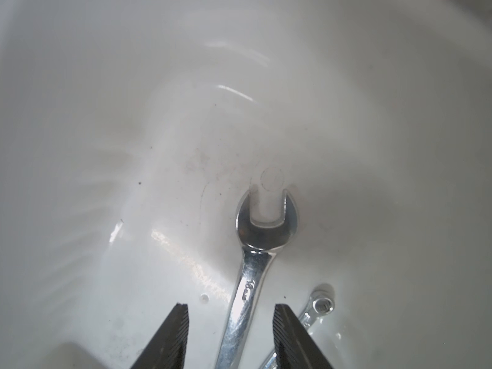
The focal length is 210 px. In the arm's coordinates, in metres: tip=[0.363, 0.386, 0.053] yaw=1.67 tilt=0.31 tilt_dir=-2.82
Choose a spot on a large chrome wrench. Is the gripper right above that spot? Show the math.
Large chrome wrench: pixel (264, 237)
Going straight down, the gripper lands at: (238, 270)
Offset right in the image ≈ 0.016 m
Offset up in the image ≈ 0.020 m
Image right, in the arm's axes = (cos(yaw), sin(yaw)) = (cos(1.67), sin(1.67)) = (-0.099, 0.995)
Image up, in the arm's axes = (-sin(yaw), cos(yaw)) = (-0.995, -0.099)
Move = offset right × image right + offset up × image up = 0.016 × (-0.099, 0.995) + 0.020 × (-0.995, -0.099) = (-0.021, 0.014) m
Goal = tip + move = (0.363, 0.386) + (-0.021, 0.014) = (0.342, 0.400) m
Length of the move = √((-0.021)² + 0.014²) = 0.025 m
Lined up (within 0.02 m)? 0.025 ≥ 0.02, so no
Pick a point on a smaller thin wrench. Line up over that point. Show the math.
Smaller thin wrench: pixel (323, 304)
Going straight down, the gripper lands at: (238, 270)
Offset right in the image ≈ 0.053 m
Offset up in the image ≈ -0.020 m
Image right, in the arm's axes = (cos(yaw), sin(yaw)) = (cos(1.67), sin(1.67)) = (-0.099, 0.995)
Image up, in the arm's axes = (-sin(yaw), cos(yaw)) = (-0.995, -0.099)
Move = offset right × image right + offset up × image up = 0.053 × (-0.099, 0.995) + (-0.020) × (-0.995, -0.099) = (0.015, 0.055) m
Goal = tip + move = (0.363, 0.386) + (0.015, 0.055) = (0.378, 0.441) m
Length of the move = √(0.015² + 0.055²) = 0.057 m
Lined up already (within 0.02 m)? 0.057 ≥ 0.02, so no
